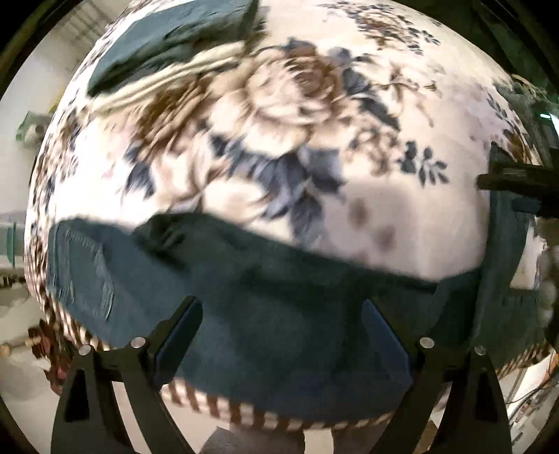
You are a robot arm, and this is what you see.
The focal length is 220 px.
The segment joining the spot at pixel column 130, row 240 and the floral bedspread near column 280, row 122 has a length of 280 mm.
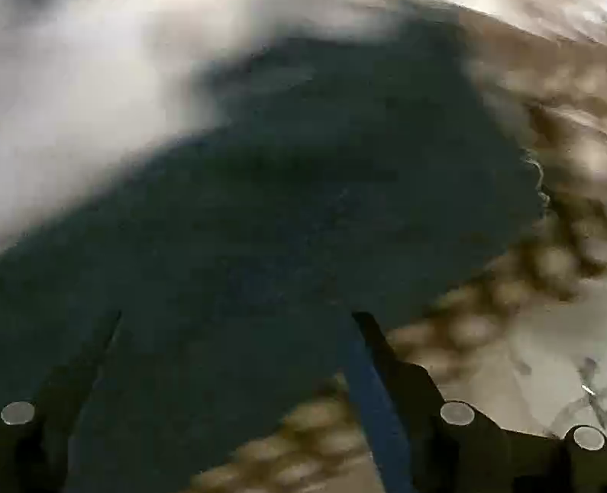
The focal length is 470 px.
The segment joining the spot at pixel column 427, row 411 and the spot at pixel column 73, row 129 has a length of 201 mm.
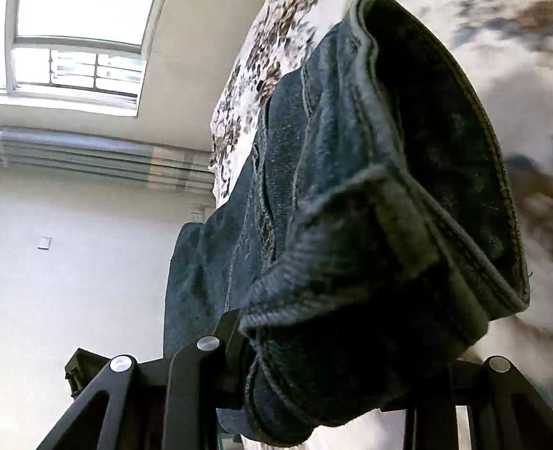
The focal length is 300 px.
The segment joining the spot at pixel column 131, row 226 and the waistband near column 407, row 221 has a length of 2423 mm.
